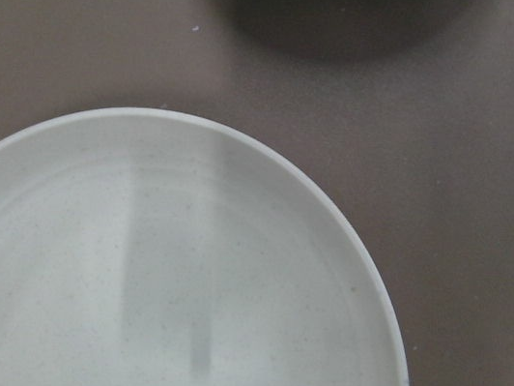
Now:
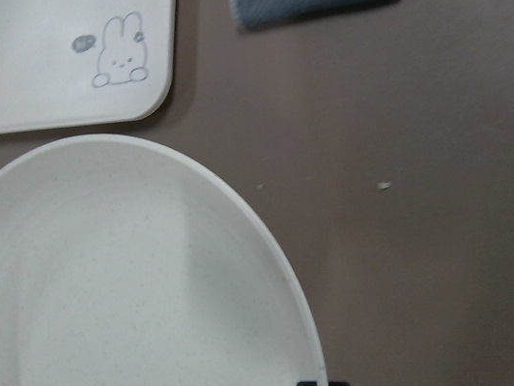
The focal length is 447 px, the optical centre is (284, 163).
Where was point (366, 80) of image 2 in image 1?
out of view
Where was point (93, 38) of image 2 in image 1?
out of view
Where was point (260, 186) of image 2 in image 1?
out of view
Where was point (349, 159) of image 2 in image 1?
out of view
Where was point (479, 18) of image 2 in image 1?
out of view
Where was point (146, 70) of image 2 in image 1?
out of view
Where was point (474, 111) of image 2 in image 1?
out of view
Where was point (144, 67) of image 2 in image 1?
out of view
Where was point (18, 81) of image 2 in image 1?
out of view
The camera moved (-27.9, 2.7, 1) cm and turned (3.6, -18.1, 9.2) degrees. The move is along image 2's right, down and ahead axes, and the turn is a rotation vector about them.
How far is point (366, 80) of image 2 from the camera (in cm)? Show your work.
In image 1: out of view, so can't triangulate
Depth by eye: about 29.3 cm
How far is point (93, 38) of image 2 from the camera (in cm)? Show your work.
In image 1: out of view, so can't triangulate
Depth by eye: about 39.7 cm
